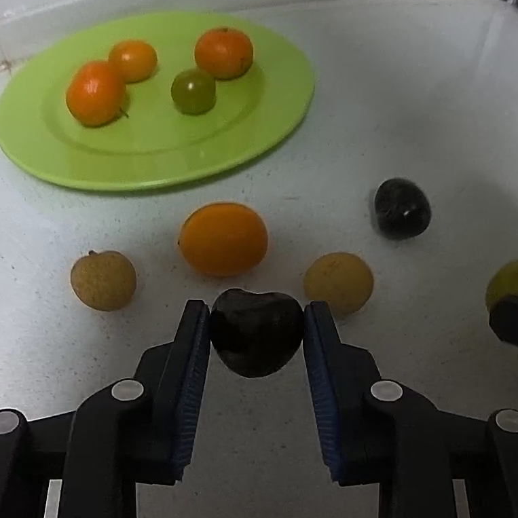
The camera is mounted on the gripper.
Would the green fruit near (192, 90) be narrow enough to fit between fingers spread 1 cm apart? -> No.
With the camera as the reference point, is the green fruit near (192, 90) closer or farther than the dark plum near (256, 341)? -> farther
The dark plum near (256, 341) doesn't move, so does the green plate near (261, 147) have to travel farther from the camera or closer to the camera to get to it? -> closer
